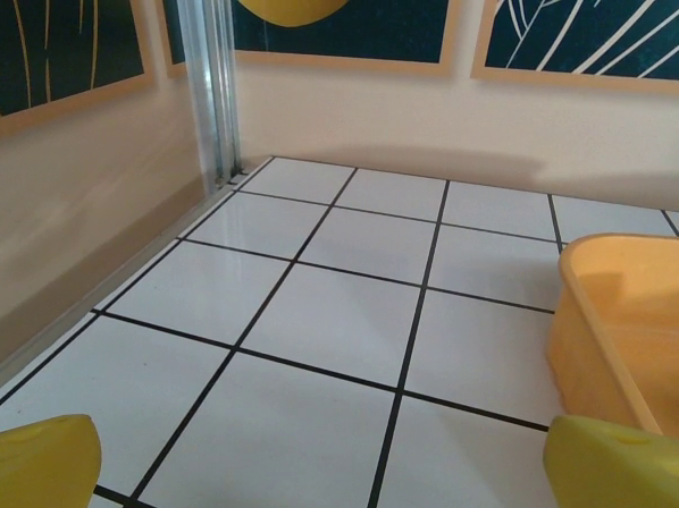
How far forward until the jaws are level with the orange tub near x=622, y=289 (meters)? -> 0.166 m
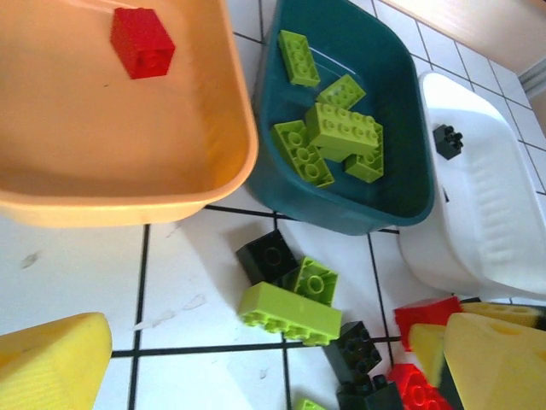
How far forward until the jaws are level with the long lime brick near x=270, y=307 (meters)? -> 0.093 m
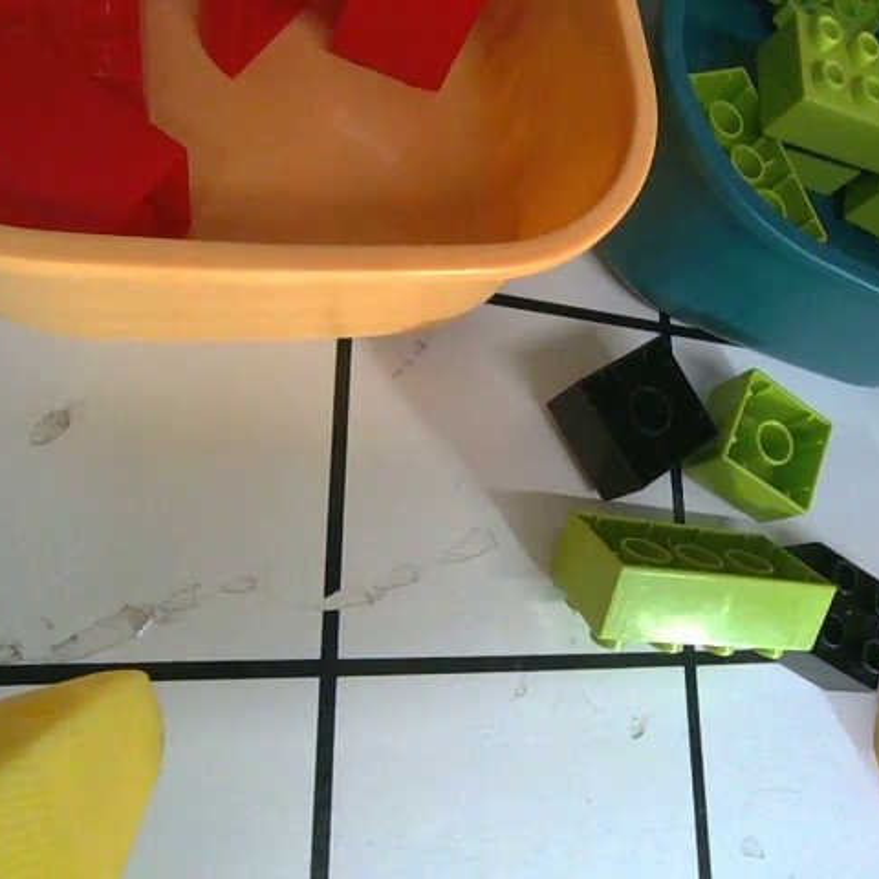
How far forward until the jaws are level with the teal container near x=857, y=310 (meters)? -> 0.113 m
